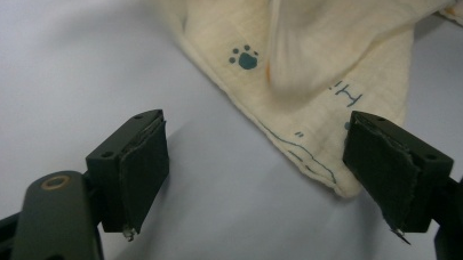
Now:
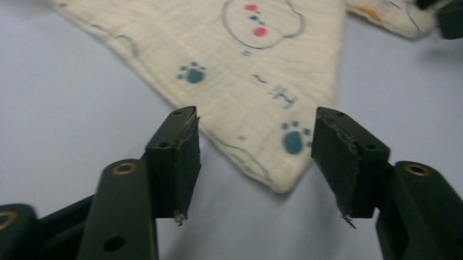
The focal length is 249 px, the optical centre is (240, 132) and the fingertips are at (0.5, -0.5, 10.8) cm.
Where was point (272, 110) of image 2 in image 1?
[333, 106]
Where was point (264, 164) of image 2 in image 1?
[327, 165]
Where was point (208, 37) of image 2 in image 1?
[262, 18]
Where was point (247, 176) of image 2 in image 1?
[306, 175]
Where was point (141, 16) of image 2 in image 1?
out of view
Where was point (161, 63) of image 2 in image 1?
[211, 42]
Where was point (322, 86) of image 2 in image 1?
[392, 83]
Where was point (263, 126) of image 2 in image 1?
[323, 123]
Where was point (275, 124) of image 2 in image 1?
[337, 122]
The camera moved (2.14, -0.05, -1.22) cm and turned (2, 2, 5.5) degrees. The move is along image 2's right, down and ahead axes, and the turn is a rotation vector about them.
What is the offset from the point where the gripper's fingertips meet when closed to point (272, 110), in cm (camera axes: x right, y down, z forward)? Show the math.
In image 1: (333, 106)
Lens distortion: small
Without the rotation = (333, 106) rotated by (-2, -2, -5.5) degrees = (320, 107)
Parallax in x = 320 − 272 = 48 px
Pixels from centre = 320 − 240 = 80 px
Depth = (focal length × move right − pixels from centre × move ahead) / parallax = (249 × 2.14 − 80 × (-1.22)) / 48 = (532.86 − (-97.6)) / 48 = 630.46 / 48 = 13.1 cm
Right of the camera = (x − centre x) × depth / focal length = (272 − 240) × 13.1 / 249 = 1.7 cm
Down from the camera = (y − centre y) × depth / focal length = (110 − 132) × 13.1 / 249 = -1.2 cm
Offset = (right, down, depth) − fingertips = (1.7, -1.2, 13.1) − (0.5, -0.5, 10.8) = (1.2, -0.7, 2.3) cm
Between the fingers? no
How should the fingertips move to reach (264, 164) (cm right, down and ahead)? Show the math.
In image 1: (327, 165)
Lens distortion: small
Without the rotation = (327, 165) rotated by (-2, -2, -5.5) degrees = (321, 165)
Parallax in x = 321 − 264 = 57 px
Pixels from centre = 321 − 240 = 81 px
Depth = (focal length × move right − pixels from centre × move ahead) / parallax = (249 × 2.14 − 81 × (-1.22)) / 57 = (532.86 − (-98.82)) / 57 = 631.68 / 57 = 11.1 cm
Right of the camera = (x − centre x) × depth / focal length = (264 − 240) × 11.1 / 249 = 1.1 cm
Down from the camera = (y − centre y) × depth / focal length = (164 − 132) × 11.1 / 249 = 1.4 cm
Offset = (right, down, depth) − fingertips = (1.1, 1.4, 11.1) − (0.5, -0.5, 10.8) = (0.6, 1.9, 0.3) cm
Between the fingers? no
